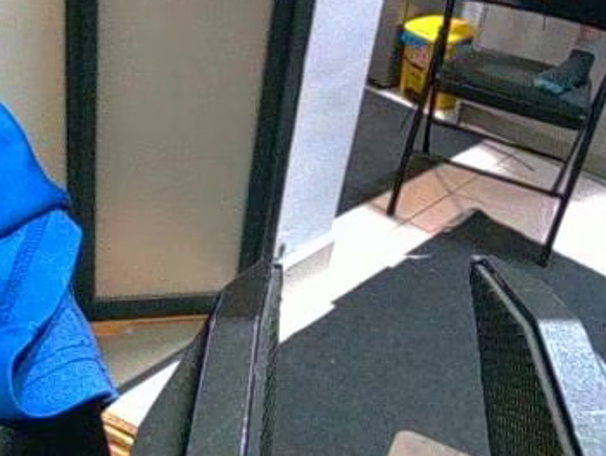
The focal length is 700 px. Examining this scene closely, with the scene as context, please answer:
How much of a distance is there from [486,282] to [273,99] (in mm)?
1076

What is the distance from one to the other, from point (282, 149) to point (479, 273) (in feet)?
3.62

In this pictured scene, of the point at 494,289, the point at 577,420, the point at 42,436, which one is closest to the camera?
the point at 577,420

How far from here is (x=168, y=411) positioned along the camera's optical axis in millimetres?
80

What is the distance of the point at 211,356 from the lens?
0.08 meters

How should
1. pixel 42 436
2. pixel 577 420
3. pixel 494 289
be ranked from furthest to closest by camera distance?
pixel 42 436 → pixel 494 289 → pixel 577 420

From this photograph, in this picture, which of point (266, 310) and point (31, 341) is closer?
point (266, 310)

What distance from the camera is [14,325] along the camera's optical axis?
23.5 cm

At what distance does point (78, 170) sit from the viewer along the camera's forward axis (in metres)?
1.05

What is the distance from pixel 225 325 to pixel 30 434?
163 millimetres

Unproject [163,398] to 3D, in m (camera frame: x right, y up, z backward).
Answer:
(-0.016, -0.020, -0.082)

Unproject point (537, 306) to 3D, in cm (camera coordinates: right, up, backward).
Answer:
(3.0, -1.0, -9.0)

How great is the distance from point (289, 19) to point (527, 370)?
1.06 m

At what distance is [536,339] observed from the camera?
84mm

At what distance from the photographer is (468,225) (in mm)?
1801

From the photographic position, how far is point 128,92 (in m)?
1.03

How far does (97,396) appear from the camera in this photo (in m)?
0.25

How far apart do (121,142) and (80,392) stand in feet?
2.87

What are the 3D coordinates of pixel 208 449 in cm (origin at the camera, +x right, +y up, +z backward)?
(-1.0, -2.3, -7.3)

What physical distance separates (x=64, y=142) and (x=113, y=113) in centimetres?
8.3

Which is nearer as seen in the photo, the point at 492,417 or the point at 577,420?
the point at 577,420

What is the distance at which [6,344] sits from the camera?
0.732 ft
